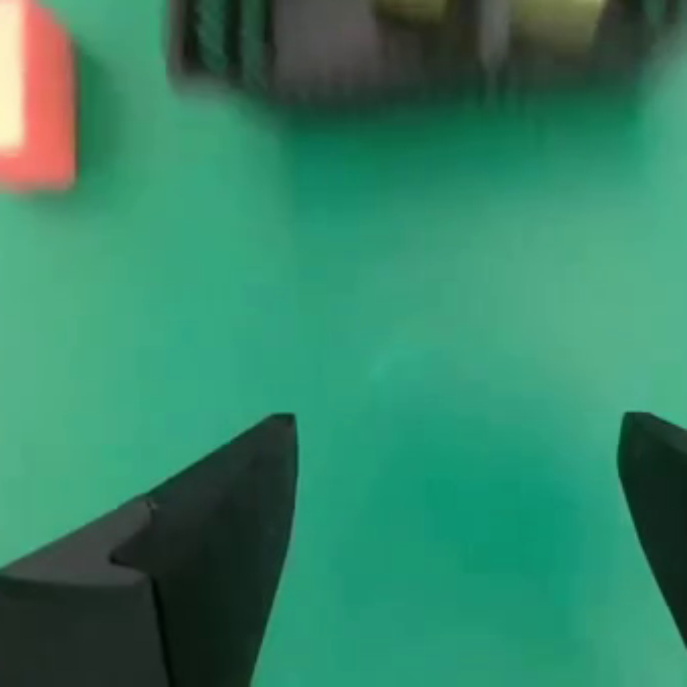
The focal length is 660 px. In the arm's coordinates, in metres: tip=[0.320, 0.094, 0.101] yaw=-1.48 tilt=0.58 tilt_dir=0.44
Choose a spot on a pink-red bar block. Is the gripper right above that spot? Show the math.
Pink-red bar block: pixel (13, 134)
Going straight down, the gripper lands at: (502, 444)
Offset right in the image ≈ -0.155 m
Offset up in the image ≈ 0.099 m
Image right, in the arm's axes = (cos(yaw), sin(yaw)) = (cos(-1.48), sin(-1.48)) = (0.091, -0.996)
Image up, in the arm's axes = (-sin(yaw), cos(yaw)) = (0.996, 0.091)
Move = offset right × image right + offset up × image up = -0.155 × (0.091, -0.996) + 0.099 × (0.996, 0.091) = (0.084, 0.163) m
New position = tip + move = (0.320, 0.094) + (0.084, 0.163) = (0.404, 0.257) m
Length of the move = √(0.084² + 0.163²) = 0.183 m
Lined up (within 0.02 m)? 0.183 ≥ 0.02, so no
